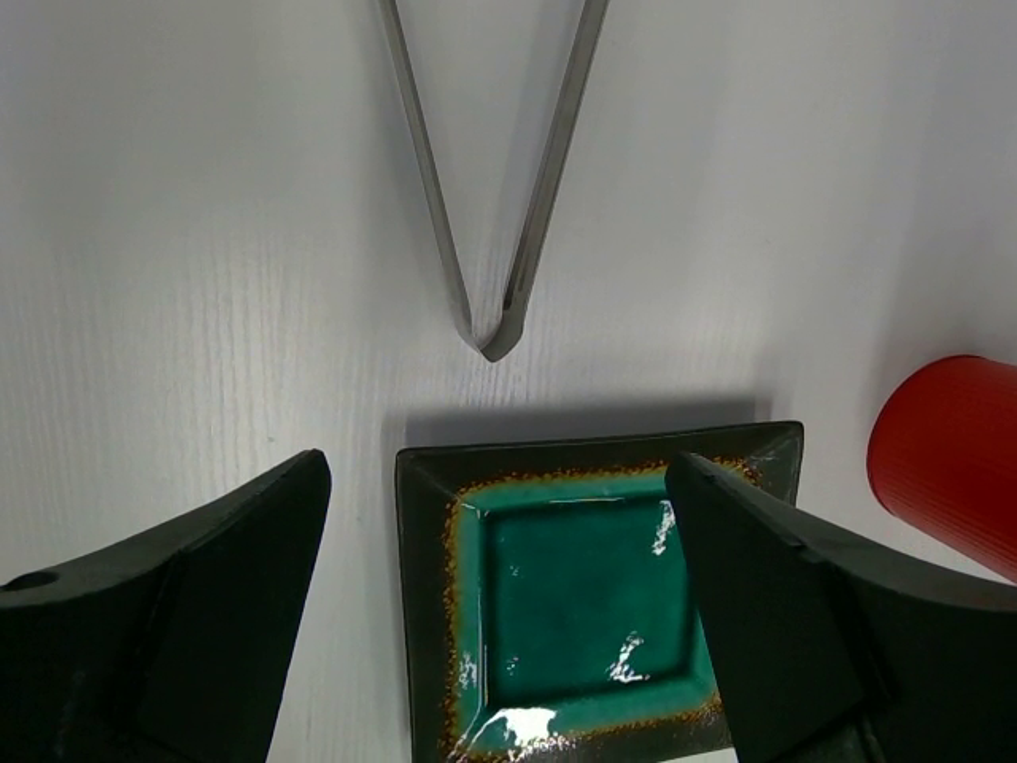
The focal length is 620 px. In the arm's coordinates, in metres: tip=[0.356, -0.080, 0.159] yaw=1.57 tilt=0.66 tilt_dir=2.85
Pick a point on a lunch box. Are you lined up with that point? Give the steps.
Lunch box: pixel (954, 453)
Where the gripper would land if lowered vertically: (436, 355)
Offset right in the image ≈ 0.250 m
Offset up in the image ≈ -0.046 m
Image right, in the arm's axes = (cos(yaw), sin(yaw)) = (cos(1.57), sin(1.57)) = (0.001, 1.000)
Image up, in the arm's axes = (-sin(yaw), cos(yaw)) = (-1.000, 0.001)
Move = offset right * image right + offset up * image up = 0.250 * (0.001, 1.000) + (-0.046) * (-1.000, 0.001) = (0.046, 0.250) m
New position = tip + move = (0.356, -0.080) + (0.046, 0.250) = (0.402, 0.170) m
Length of the move = sqrt(0.046^2 + 0.250^2) = 0.254 m
Lined up (within 0.02 m)? 0.254 >= 0.02, so no
